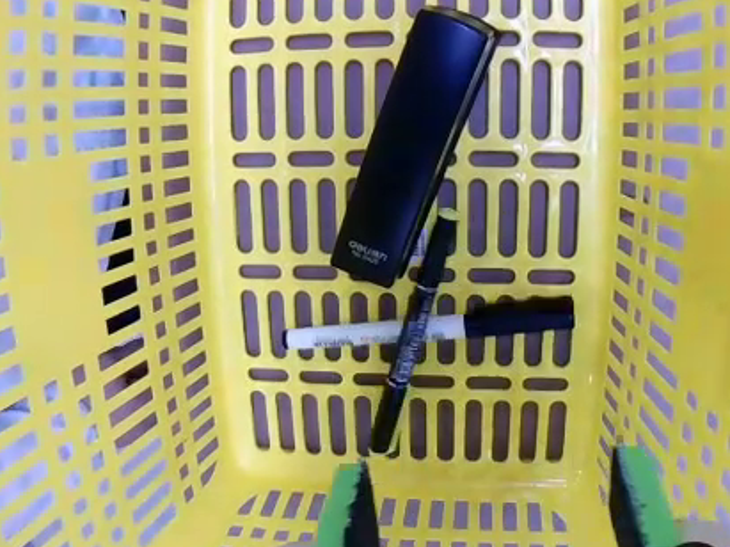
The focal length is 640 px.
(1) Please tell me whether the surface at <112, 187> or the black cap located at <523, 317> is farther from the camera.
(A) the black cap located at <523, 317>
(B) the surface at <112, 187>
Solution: (A) the black cap located at <523, 317>
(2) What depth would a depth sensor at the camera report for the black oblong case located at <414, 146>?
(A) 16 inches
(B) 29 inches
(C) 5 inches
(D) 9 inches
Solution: (D) 9 inches
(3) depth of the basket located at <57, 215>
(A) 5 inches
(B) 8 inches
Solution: (B) 8 inches
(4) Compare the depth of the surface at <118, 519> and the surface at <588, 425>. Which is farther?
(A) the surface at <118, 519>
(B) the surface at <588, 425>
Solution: (B) the surface at <588, 425>
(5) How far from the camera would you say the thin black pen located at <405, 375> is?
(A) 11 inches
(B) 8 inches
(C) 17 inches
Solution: (A) 11 inches
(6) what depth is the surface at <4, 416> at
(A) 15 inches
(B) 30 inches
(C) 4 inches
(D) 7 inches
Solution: (D) 7 inches
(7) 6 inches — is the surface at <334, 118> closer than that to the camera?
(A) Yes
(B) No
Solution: (B) No
